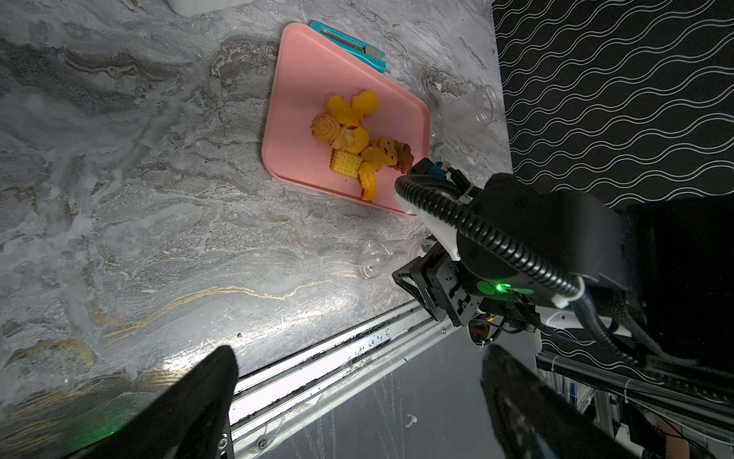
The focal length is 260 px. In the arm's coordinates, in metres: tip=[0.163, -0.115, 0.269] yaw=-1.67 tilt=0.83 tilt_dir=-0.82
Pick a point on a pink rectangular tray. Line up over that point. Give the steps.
Pink rectangular tray: pixel (302, 71)
Where the gripper would land: (234, 286)
Error right in the picture: about 0.074 m
Error up in the picture: about 0.278 m
Picture right, in the arm's axes = (cos(yaw), sin(yaw)) = (cos(-1.67), sin(-1.67)) = (-0.099, -0.995)
Picture up, in the arm's axes = (-sin(yaw), cos(yaw)) = (0.995, -0.099)
Move = error right * picture right + error up * picture up = 0.074 * (-0.099, -0.995) + 0.278 * (0.995, -0.099) = (0.269, -0.101) m
Goal = tip + move = (0.163, -0.115) + (0.269, -0.101) = (0.432, -0.216) m
Distance to move = sqrt(0.269^2 + (-0.101)^2) = 0.287 m
Lined up already (within 0.02 m)? 0.287 >= 0.02, so no
